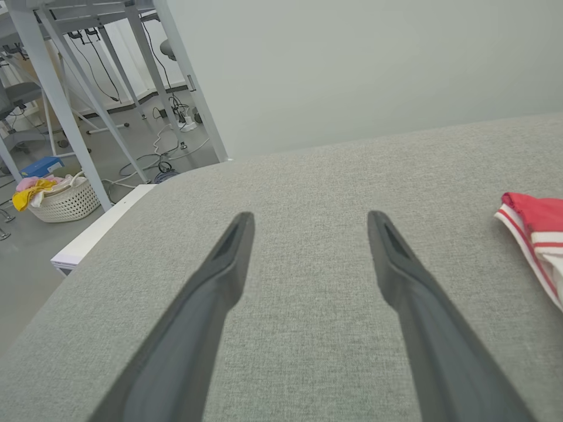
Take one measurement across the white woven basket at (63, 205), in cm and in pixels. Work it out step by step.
Physical span ≈ 12.5 cm
Opposite edges: (58, 192), (69, 220)
Span in the image = √((69 − 58)² + (220 − 192)²) = 30 px
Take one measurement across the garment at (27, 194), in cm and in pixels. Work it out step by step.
Physical span ≈ 16.7 cm
Opposite edges: (14, 205), (46, 180)
Span in the image = √((46 − 14)² + (205 − 180)²) = 41 px
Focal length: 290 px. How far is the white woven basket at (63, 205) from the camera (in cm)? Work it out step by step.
Depth = focal length × physical span ÷ span in the image = 290 × 12.5 ÷ 30 = 120.8 cm
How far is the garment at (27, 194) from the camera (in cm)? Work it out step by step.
Depth = focal length × physical span ÷ span in the image = 290 × 16.7 ÷ 41 = 118.1 cm
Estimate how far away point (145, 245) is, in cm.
32.2
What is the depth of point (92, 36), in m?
2.046
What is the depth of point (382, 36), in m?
0.531
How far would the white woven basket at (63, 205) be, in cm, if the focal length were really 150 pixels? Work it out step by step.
Depth = focal length × physical span ÷ span in the image = 150 × 12.5 ÷ 30 = 62.5 cm
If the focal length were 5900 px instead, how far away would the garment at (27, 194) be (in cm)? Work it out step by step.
Depth = focal length × physical span ÷ span in the image = 5900 × 16.7 ÷ 41 = 2403.2 cm
